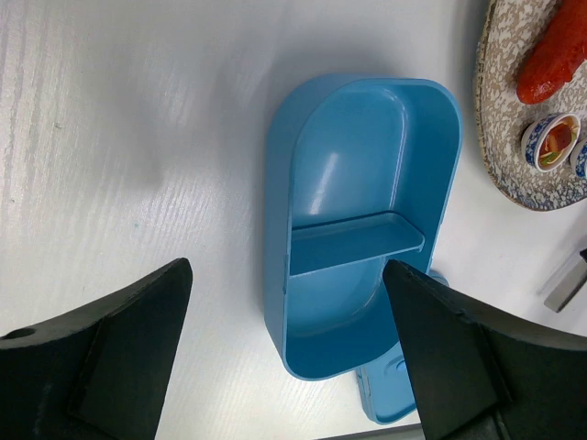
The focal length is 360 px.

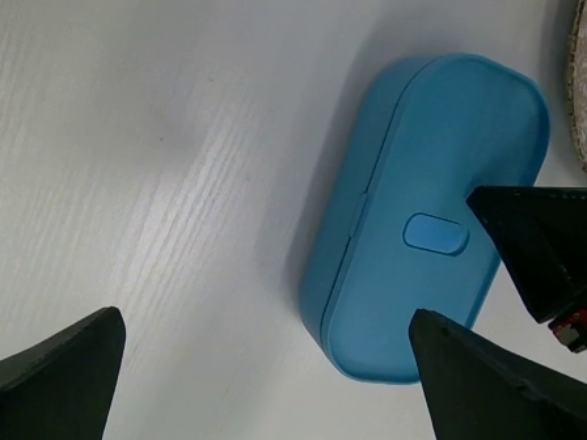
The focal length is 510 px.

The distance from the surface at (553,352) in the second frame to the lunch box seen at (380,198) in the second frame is 27 centimetres.
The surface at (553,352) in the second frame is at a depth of 43 centimetres.
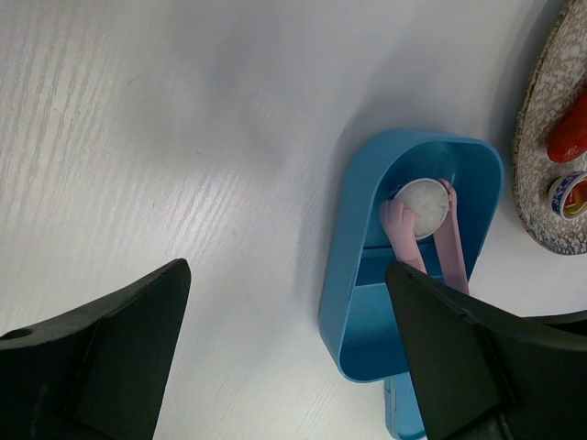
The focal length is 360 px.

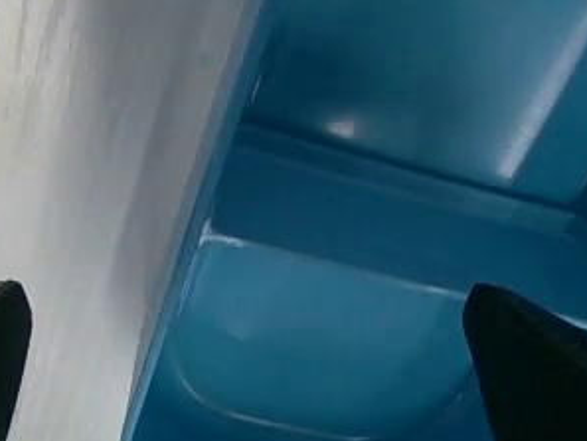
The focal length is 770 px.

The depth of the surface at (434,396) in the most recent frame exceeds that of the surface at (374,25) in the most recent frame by 6 centimetres.
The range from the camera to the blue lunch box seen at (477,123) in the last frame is 18 centimetres.
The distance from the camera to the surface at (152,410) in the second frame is 31 centimetres.
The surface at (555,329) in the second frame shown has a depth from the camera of 23 centimetres.
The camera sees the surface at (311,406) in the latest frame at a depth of 22 centimetres.
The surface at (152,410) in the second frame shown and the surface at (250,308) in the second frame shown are 9 centimetres apart.
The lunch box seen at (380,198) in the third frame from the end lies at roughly 27 centimetres from the camera.
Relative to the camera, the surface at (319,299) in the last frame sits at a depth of 20 centimetres.
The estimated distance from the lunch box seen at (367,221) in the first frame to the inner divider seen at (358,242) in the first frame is 2 centimetres.
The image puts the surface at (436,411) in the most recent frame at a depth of 22 centimetres.
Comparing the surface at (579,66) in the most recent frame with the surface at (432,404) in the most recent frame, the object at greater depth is the surface at (432,404) in the most recent frame.
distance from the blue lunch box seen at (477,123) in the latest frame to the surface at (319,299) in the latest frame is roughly 6 centimetres
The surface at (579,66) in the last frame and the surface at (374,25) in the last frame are 5 centimetres apart.
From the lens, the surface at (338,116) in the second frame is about 30 centimetres away.
